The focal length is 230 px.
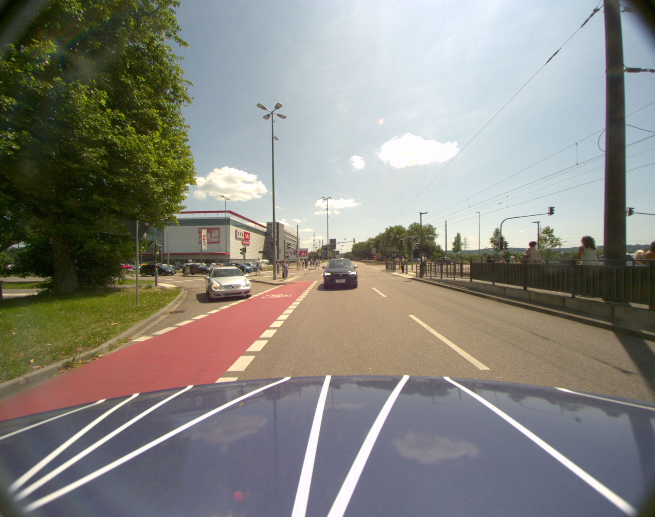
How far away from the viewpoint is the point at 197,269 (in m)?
30.8

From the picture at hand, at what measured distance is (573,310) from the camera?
554 cm

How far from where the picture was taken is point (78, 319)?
21.3ft

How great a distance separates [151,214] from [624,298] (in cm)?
1662

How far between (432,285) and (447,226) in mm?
63001

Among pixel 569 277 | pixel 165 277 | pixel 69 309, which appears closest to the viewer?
pixel 569 277

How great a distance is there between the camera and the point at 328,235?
46.7m

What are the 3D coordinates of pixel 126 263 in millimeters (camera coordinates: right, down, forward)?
(-11976, 158, 13616)

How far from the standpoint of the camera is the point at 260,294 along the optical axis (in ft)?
38.5

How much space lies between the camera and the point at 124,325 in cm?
594

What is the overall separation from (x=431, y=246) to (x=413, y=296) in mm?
75510

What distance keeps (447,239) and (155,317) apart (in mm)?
72826

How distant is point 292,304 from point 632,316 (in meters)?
8.59

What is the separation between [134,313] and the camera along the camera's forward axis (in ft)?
24.0

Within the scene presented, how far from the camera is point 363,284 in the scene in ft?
49.3

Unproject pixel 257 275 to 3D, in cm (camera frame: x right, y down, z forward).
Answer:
(-833, 173, 2680)

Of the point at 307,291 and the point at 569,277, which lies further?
the point at 307,291

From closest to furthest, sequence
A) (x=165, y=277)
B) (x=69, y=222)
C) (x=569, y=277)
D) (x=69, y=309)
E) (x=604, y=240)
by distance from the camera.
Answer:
(x=604, y=240) < (x=569, y=277) < (x=69, y=309) < (x=69, y=222) < (x=165, y=277)

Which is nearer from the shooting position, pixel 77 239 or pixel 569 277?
pixel 569 277

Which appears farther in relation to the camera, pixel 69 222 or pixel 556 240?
pixel 556 240

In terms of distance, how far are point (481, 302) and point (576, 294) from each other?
2721 mm

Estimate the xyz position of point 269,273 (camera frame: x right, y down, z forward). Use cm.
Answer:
(-776, 164, 3007)

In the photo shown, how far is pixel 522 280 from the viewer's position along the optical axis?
7.26 m
